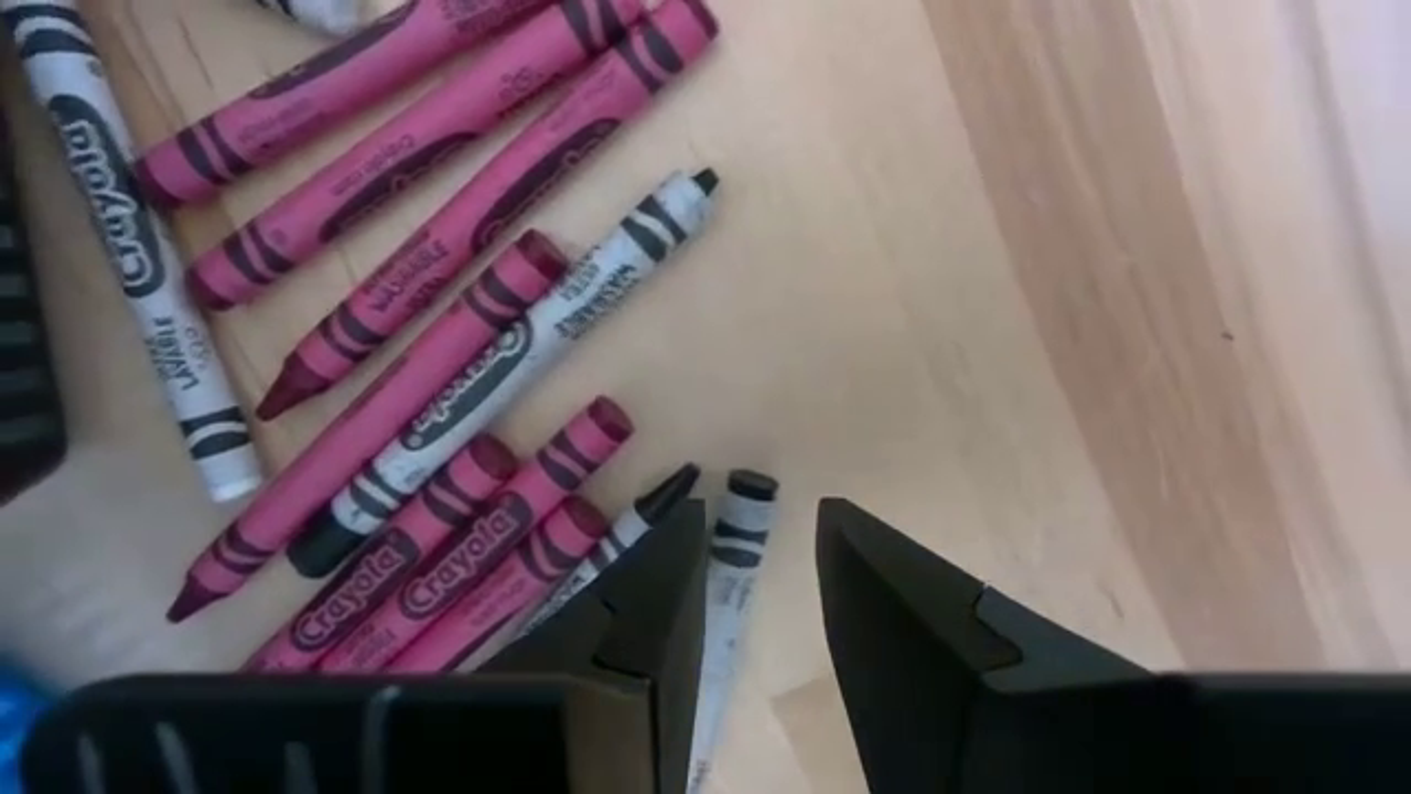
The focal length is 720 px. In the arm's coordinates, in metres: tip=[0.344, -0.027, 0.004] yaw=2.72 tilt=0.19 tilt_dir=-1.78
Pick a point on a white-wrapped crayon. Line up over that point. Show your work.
White-wrapped crayon: at (722, 607)
Going straight down, the gripper lands at: (771, 513)
Error right in the image: about -0.008 m
Error up in the image: about -0.017 m
Image right, in the arm's axes = (cos(yaw), sin(yaw)) = (cos(2.72), sin(2.72)) = (-0.912, 0.409)
Image up, in the arm's axes = (-sin(yaw), cos(yaw)) = (-0.409, -0.912)
Move = error right * image right + error up * image up = -0.008 * (-0.912, 0.409) + (-0.017) * (-0.409, -0.912) = (0.014, 0.012) m
New position = tip + move = (0.344, -0.027) + (0.014, 0.012) = (0.358, -0.015) m
Distance to move = sqrt(0.014^2 + 0.012^2) = 0.018 m
Lined up before the move (within 0.02 m)? 0.018 < 0.02, so yes
